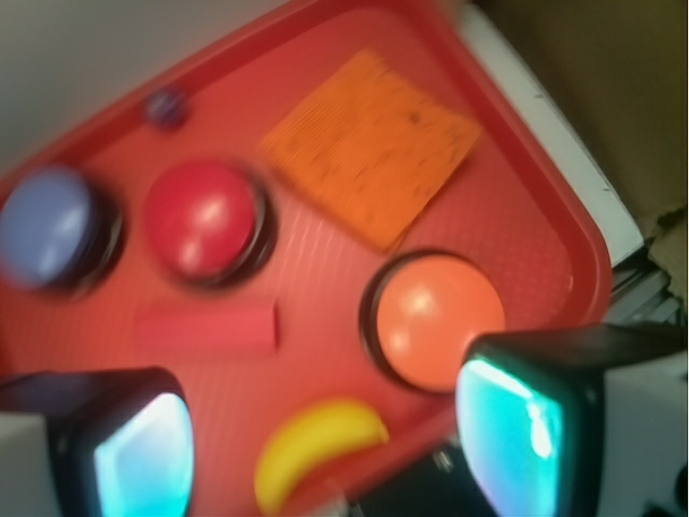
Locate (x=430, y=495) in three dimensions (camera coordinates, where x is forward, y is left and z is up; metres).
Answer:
(0.198, -0.060, -0.135)

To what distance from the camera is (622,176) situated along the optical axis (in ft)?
0.789

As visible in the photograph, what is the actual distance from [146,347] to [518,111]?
11.54 inches

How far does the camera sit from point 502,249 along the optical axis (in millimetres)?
236

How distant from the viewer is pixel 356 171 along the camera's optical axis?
0.224 meters

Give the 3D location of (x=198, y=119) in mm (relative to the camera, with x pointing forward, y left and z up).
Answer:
(258, 95, 107)

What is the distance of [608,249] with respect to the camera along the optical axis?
0.239 metres

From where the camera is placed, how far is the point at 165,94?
0.247 m

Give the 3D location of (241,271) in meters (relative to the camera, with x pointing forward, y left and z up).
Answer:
(0.232, 0.056, -0.005)

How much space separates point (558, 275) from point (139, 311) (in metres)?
0.285

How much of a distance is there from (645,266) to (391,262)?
0.187m

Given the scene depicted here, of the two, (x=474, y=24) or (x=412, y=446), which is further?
(x=474, y=24)

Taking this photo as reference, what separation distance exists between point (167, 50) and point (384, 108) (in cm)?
16.6

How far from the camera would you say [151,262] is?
0.244 meters

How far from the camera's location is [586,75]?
0.231 meters

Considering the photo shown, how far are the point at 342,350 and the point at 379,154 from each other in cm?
12.8

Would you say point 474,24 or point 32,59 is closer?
point 32,59

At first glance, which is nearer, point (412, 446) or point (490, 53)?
point (412, 446)

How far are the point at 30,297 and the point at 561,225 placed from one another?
37.8 centimetres

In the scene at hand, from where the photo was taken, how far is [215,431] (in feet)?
0.739

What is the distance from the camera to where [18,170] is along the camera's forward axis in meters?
0.246
